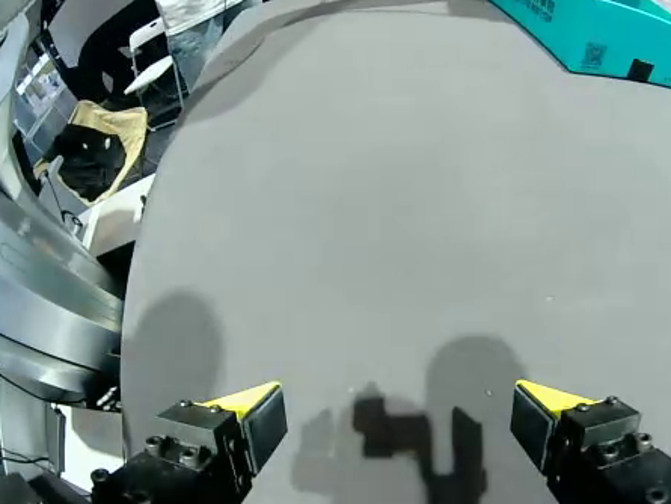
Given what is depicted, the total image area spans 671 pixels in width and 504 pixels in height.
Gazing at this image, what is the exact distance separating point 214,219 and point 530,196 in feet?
1.026

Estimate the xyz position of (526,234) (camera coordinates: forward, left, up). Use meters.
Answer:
(0.233, -0.159, 0.017)

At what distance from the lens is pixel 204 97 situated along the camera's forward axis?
472 millimetres

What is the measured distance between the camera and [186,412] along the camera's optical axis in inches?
2.83

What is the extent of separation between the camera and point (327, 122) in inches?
13.86

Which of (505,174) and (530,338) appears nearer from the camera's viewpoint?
(530,338)

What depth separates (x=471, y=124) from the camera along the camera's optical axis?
0.304 metres

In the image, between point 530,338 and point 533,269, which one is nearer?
point 530,338

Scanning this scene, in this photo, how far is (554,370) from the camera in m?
0.179

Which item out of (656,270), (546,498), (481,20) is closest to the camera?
(546,498)

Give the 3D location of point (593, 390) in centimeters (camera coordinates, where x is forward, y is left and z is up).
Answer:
(16.2, -18.6, -10.2)

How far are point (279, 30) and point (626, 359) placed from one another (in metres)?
0.760

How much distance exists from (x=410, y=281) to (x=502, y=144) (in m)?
0.180

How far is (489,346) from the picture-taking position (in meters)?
0.203

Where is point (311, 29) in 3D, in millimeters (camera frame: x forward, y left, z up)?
(516, 70, 432)

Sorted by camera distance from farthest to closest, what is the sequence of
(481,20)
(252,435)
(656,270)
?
(481,20) → (656,270) → (252,435)

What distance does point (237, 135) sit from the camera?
0.385m

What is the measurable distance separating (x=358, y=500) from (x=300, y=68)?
52.7 cm

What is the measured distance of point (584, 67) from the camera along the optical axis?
0.305 meters

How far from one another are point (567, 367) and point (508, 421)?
0.061m

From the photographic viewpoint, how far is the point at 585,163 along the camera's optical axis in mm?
250

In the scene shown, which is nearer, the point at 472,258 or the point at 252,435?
the point at 252,435

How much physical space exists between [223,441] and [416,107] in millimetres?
361
